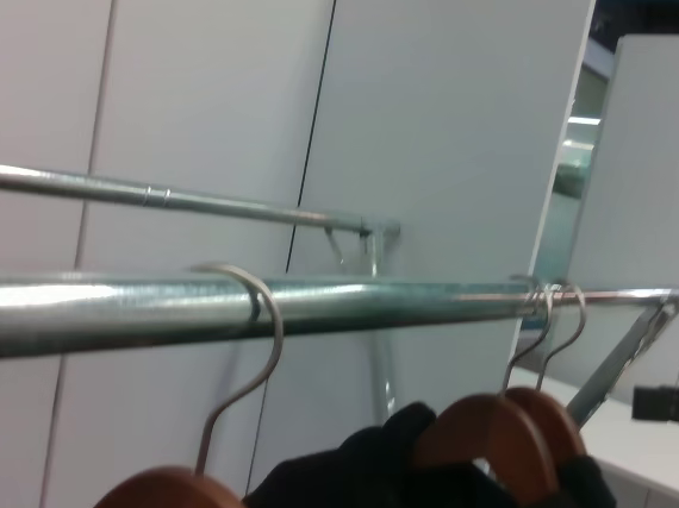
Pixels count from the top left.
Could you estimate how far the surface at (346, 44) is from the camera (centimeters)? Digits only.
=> 115.8
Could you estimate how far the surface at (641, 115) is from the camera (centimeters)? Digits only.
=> 203.4
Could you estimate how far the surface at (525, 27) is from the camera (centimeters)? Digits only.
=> 98.9
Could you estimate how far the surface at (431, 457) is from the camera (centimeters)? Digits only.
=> 51.8
